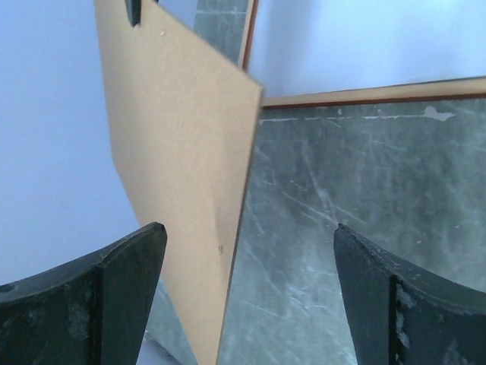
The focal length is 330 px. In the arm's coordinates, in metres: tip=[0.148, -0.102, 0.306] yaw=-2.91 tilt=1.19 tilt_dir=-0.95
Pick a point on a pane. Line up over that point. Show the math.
Pane: pixel (342, 45)
Where the gripper would land: (442, 230)
Gap right in the picture ≈ -0.117 m
Gap up in the picture ≈ 0.271 m
Picture right, in the arm's axes = (cos(yaw), sin(yaw)) = (cos(-2.91), sin(-2.91)) = (-0.973, -0.230)
Picture up, in the arm's axes = (-sin(yaw), cos(yaw)) = (0.230, -0.973)
Move = gap right * picture right + gap up * picture up = -0.117 * (-0.973, -0.230) + 0.271 * (0.230, -0.973) = (0.176, -0.237) m
Target = tip + move = (0.148, -0.102) + (0.176, -0.237) = (0.324, -0.339) m
Distance to move = sqrt(0.176^2 + (-0.237)^2) = 0.295 m
Lined up before moving (within 0.02 m)? 0.295 >= 0.02, so no
